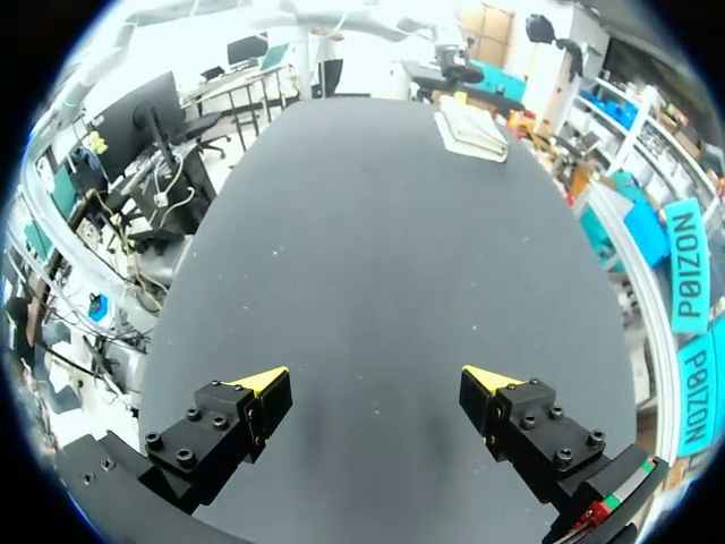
Q1. Depth reading at point <461, 204> (inches)? Number only.
A1. 12.9

Q2. Find the distance between point <445, 479> and the camera. Report lengths in inches. Number only.
A2. 6.0

Q3. What is the depth value of point <526, 338> (inches)? Number only.
A3. 8.9

Q4. What's the as-the-crow-flies distance from the handbag @ <470, 127> to point <246, 272> (inches)? Number only.
A4. 19.9

Q5. What's the camera depth reading for the handbag @ <470, 127> (inches)? Number only.
A5. 16.2

Q6. At what distance from the camera does point <246, 272> appear (inches)? Number only.
A6. 9.7

Q7. How far off is point <258, 271> from whoever took this picture (inches)? Number only.
A7. 9.8

Q8. Which is nearer to us in this shot, point <314, 435> or point <446, 330>?
A8. point <314, 435>

